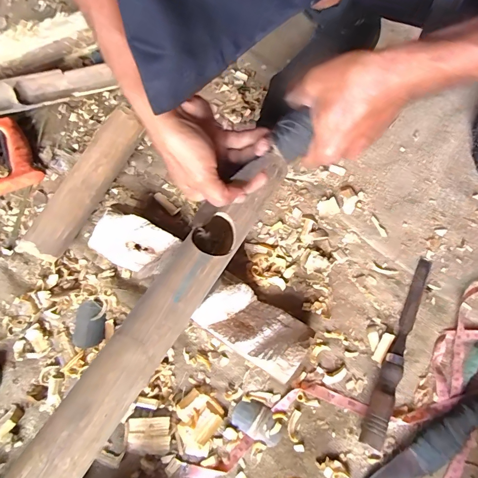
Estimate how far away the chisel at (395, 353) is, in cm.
43.5
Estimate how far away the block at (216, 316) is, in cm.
45.7
